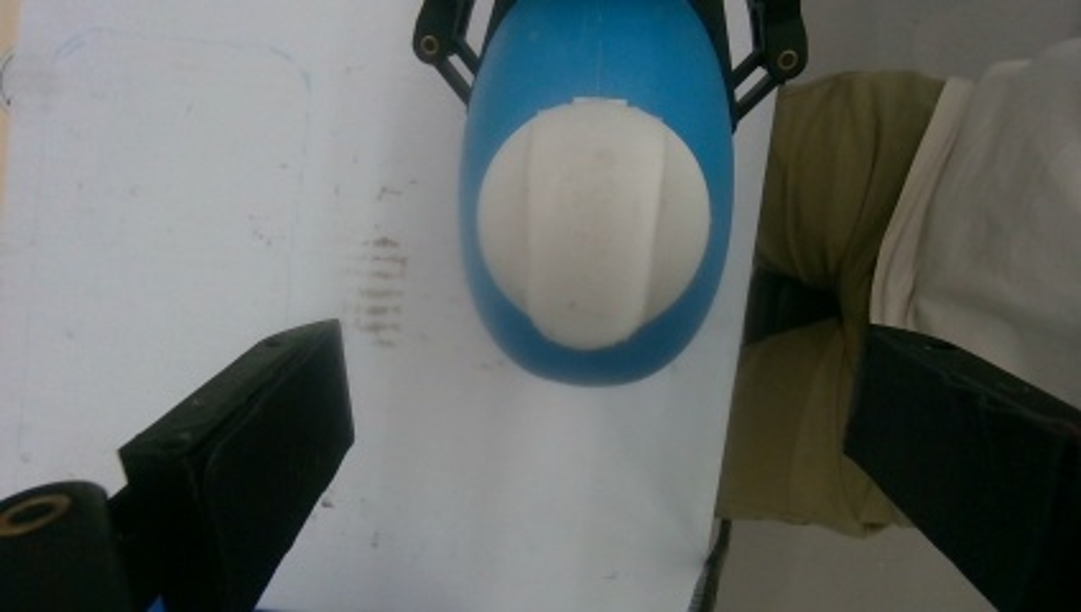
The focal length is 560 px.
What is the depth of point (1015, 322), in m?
0.358
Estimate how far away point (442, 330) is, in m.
0.368
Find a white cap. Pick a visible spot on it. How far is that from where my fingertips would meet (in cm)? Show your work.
Where the fingertips would meet: pixel (588, 343), depth ≈ 11.4 cm
White cap: pixel (595, 195), depth ≈ 7.3 cm
Forward = object depth − fingertip depth = 7.3 − 11.4 = -4.1 cm
Right of the fingertips ≈ -0.2 cm
Down from the fingertips ≈ -2.2 cm
Total distance = √(forward² + right² + down²) = √((-4.1)² + (-0.2)² + (-2.2)²) = 4.7 cm
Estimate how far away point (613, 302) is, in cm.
7.5
